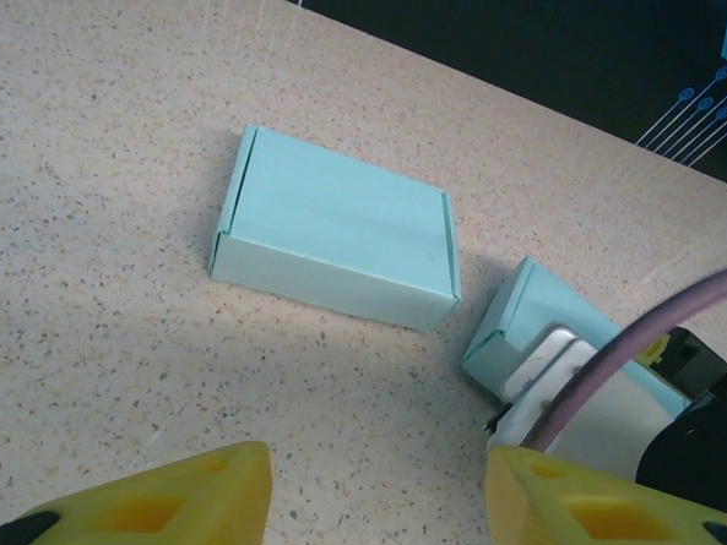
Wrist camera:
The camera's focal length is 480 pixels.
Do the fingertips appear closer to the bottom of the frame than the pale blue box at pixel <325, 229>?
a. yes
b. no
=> a.
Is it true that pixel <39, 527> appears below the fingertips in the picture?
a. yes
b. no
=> a.
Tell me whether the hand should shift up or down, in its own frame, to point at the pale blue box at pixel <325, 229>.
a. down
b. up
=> a.
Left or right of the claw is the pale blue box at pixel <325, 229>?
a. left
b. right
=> a.
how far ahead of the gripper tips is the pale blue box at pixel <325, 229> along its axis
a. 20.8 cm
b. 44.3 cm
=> a.
